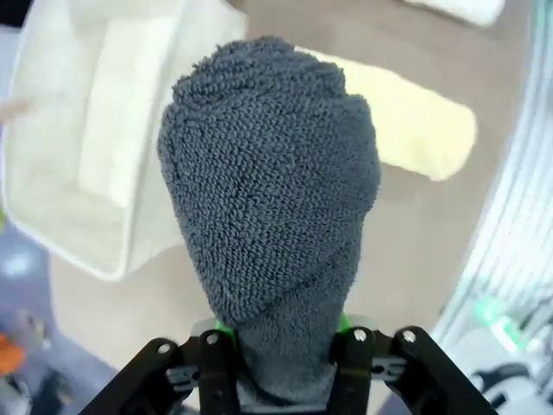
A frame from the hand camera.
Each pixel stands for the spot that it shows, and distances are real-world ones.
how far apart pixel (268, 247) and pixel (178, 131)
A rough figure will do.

42 mm

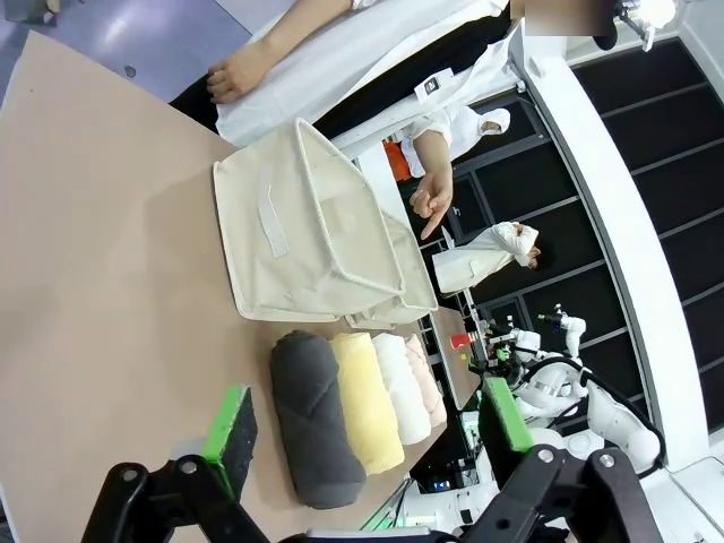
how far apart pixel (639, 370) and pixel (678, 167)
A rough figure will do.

2141 mm

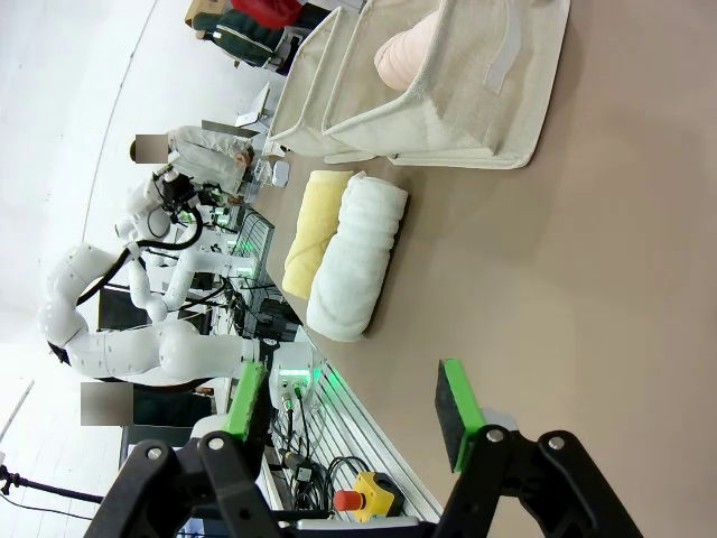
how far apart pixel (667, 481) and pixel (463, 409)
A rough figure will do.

179 mm

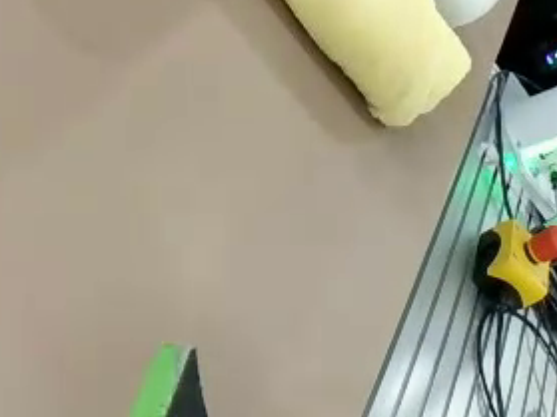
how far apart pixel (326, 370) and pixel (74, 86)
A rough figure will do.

194 mm

